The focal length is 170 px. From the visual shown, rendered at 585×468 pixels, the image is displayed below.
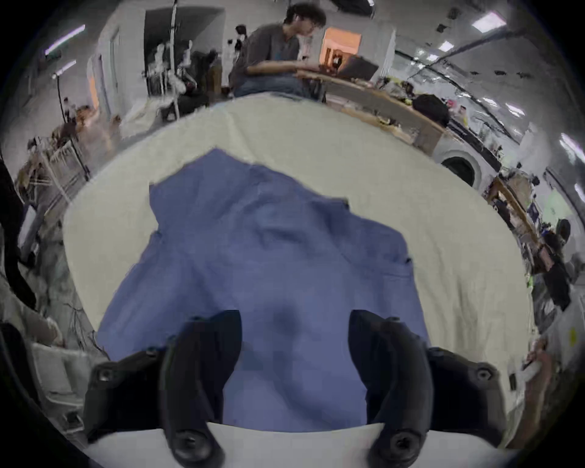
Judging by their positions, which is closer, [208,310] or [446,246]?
[208,310]

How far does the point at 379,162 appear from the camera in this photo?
15.13 inches

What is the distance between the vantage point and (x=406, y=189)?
1.124 feet

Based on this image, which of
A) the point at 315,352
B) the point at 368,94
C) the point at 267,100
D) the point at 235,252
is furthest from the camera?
the point at 368,94

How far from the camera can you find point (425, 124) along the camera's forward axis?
71.7 cm

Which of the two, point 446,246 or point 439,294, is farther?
point 446,246

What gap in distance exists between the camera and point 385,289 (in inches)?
7.86

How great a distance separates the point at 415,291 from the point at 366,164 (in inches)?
11.51

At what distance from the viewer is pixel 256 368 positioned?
0.429 ft

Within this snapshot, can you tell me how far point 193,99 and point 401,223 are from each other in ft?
8.205

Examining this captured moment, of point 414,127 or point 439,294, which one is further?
point 414,127

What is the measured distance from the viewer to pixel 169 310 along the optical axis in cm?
13.4

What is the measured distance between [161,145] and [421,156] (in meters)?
0.895

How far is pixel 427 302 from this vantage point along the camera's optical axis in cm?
19.9

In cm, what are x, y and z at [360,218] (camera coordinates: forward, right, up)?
(25.5, 10.4, 2.5)

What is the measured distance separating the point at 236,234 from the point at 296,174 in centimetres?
15.0

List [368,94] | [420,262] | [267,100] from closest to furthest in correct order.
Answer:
[420,262]
[267,100]
[368,94]

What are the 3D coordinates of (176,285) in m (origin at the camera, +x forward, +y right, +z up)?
(0.150, -0.121, -0.054)

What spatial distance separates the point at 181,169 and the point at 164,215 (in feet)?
0.319

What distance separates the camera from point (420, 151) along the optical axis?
1.967 ft

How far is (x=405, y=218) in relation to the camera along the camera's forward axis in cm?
28.4

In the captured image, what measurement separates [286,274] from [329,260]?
5.7cm

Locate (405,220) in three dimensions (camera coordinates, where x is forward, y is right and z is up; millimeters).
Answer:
(281, 210, 27)
